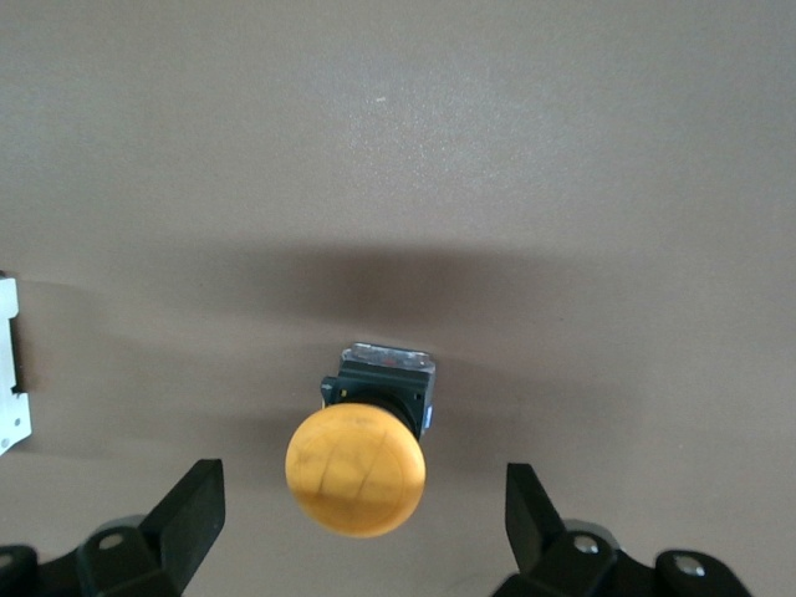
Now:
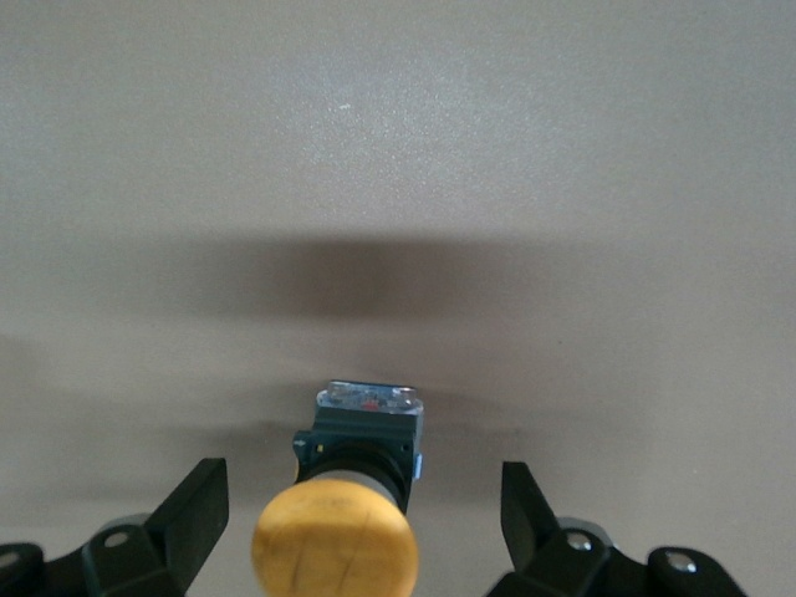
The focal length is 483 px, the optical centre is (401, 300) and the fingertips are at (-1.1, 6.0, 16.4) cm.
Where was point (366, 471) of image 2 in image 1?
[385, 406]
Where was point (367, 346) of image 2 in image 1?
[387, 324]
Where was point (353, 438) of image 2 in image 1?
[373, 385]
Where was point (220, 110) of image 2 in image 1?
[272, 97]
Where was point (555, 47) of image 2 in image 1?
[569, 55]
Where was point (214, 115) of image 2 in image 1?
[267, 102]
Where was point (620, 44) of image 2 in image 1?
[627, 53]
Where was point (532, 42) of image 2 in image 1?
[549, 49]
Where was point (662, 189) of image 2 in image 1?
[660, 185]
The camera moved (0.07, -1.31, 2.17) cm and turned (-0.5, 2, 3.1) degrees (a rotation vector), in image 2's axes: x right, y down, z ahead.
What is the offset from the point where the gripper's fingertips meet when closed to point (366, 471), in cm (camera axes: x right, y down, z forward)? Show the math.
Same point in image 1: (385, 406)
Lens distortion: small
Without the rotation = (385, 406) rotated by (0.5, -2, -3.1) degrees = (374, 403)
Shift in y = 403 - 471 = -68 px
Pixels from centre = 403 - 300 = 103 px
Depth = (focal length * move down - pixels from centre * move ahead) / shift = (483 * (-1.31) - 103 * 2.17) / (-68) = (-632.73 - 223.51) / (-68) = -856.24 / (-68) = 12.6 cm
Right of the camera = (x - centre x) * depth / focal length = (366 - 401) * 12.6 / 483 = -0.9 cm
Down from the camera = (y - centre y) * depth / focal length = (471 - 300) * 12.6 / 483 = 4.5 cm
Offset = (right, down, depth) - fingertips = (-0.9, 4.5, 12.6) - (-1.1, 6.0, 16.4) = (0.2, -1.5, -3.8) cm
Would the fingertips close on that exact spot? no
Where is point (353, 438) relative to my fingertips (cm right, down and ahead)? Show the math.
Same point in image 1: (373, 385)
Lens distortion: small
Without the rotation = (373, 385) rotated by (0.5, -2, -3.1) degrees = (361, 383)
Shift in y = 383 - 438 = -55 px
Pixels from centre = 383 - 300 = 83 px
Depth = (focal length * move down - pixels from centre * move ahead) / shift = (483 * (-1.31) - 83 * 2.17) / (-55) = (-632.73 - 180.11) / (-55) = -812.84 / (-55) = 14.8 cm
Right of the camera = (x - centre x) * depth / focal length = (353 - 401) * 14.8 / 483 = -1.5 cm
Down from the camera = (y - centre y) * depth / focal length = (438 - 300) * 14.8 / 483 = 4.2 cm
Offset = (right, down, depth) - fingertips = (-1.5, 4.2, 14.8) - (-1.1, 6.0, 16.4) = (-0.4, -1.8, -1.6) cm
Would the fingertips close on that exact spot? no
